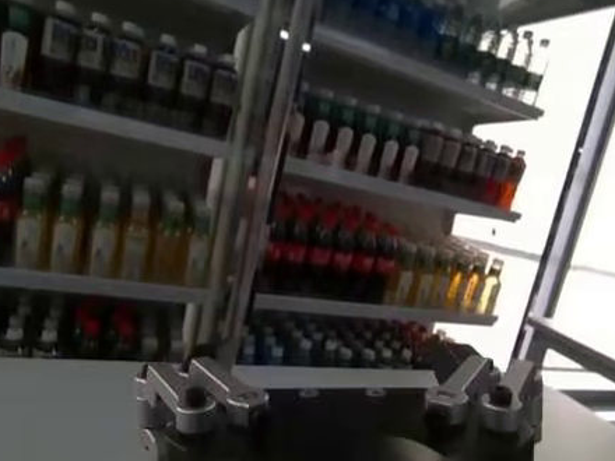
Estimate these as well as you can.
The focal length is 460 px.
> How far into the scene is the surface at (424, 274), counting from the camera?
1393 mm.
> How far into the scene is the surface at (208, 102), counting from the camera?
1098 mm.
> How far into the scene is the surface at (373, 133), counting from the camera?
1281 mm.
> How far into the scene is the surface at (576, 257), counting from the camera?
2550 mm.
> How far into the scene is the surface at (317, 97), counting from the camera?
1197 mm.
